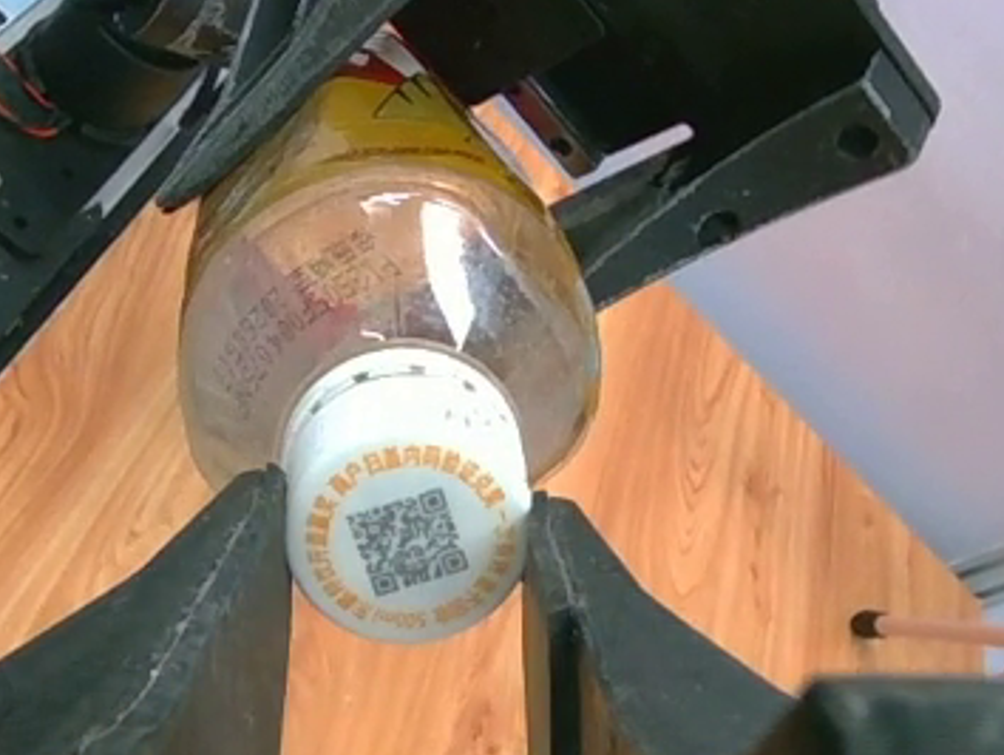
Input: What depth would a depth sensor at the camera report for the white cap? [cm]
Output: 13.6
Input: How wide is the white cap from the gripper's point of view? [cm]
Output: 2.7
